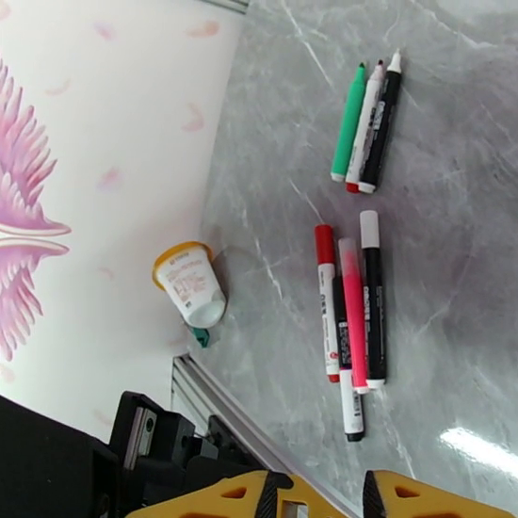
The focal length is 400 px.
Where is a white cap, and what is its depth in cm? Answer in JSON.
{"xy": [368, 218], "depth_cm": 32.6}
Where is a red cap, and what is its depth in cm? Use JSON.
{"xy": [324, 231], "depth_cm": 37.2}
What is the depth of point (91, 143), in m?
0.570
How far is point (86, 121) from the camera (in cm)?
55.2
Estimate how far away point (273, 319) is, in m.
0.458
